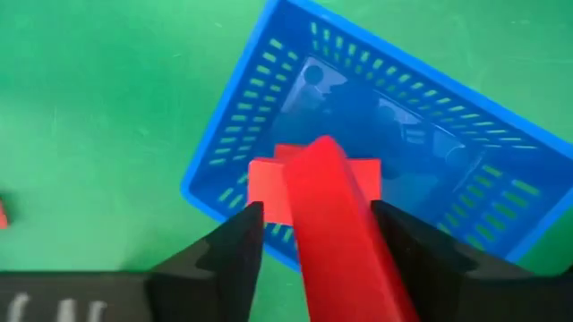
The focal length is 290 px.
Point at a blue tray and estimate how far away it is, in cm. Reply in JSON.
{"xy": [501, 179], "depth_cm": 14.9}
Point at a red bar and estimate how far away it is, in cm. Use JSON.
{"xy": [336, 241], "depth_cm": 8.1}
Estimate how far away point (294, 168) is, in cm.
11.1
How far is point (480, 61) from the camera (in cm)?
15.7
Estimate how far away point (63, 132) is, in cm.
22.4
